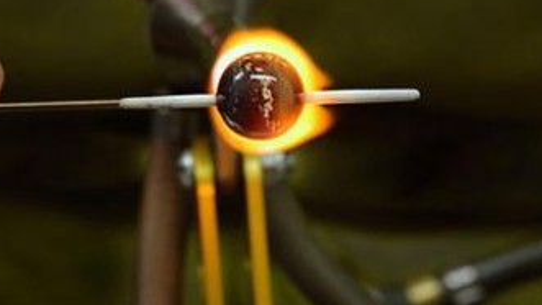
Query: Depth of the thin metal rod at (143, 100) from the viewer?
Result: 49.6 cm
